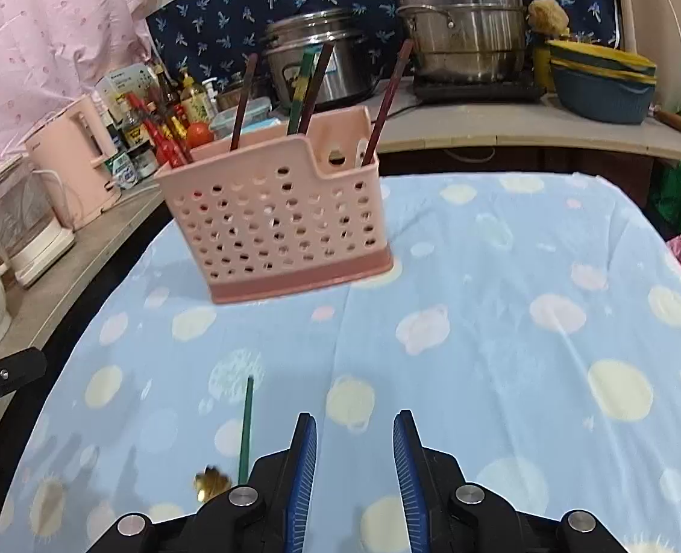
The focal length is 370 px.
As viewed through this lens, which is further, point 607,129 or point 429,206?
point 607,129

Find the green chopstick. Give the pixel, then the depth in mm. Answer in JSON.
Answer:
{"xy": [246, 431], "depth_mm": 241}

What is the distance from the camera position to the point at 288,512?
6.9cm

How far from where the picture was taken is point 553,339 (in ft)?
0.794

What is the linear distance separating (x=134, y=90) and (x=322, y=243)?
1.090 meters

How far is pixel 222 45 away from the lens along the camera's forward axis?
3.382ft

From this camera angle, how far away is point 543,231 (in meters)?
0.350

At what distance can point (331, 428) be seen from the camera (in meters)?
0.230

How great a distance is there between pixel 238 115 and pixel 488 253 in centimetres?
26.6

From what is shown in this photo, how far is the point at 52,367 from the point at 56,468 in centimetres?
17.6

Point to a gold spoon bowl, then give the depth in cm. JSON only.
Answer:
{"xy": [210, 482], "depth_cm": 20.6}

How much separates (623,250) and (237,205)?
1.216 ft

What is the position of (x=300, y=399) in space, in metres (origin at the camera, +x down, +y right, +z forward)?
(0.086, -0.029, 0.253)

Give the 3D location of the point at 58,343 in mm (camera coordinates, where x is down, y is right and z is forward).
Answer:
(71, -376, 387)

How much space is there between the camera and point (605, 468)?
15.8cm

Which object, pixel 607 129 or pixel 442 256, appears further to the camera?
pixel 607 129

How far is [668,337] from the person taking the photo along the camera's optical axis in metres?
0.212

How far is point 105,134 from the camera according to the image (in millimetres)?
590

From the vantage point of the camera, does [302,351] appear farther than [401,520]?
Yes
